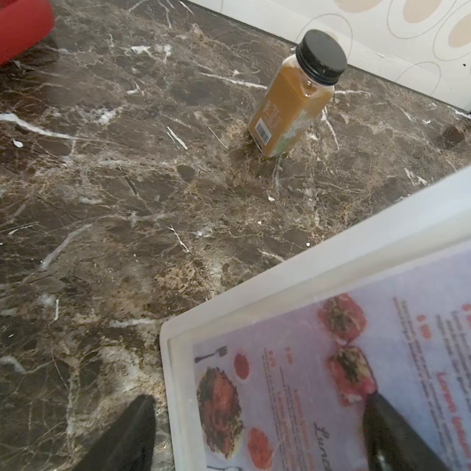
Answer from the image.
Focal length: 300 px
Edge to edge, how wide is the black cap, in cm?

4.0cm

Edge to edge, how wide is the bottle, in cm?

5.0cm

i need the depth for the black cap
In cm, please.

23.7cm

Tell me the distance between the black cap at (322, 58) and the bottle at (298, 96). In cm, please.

3.2cm

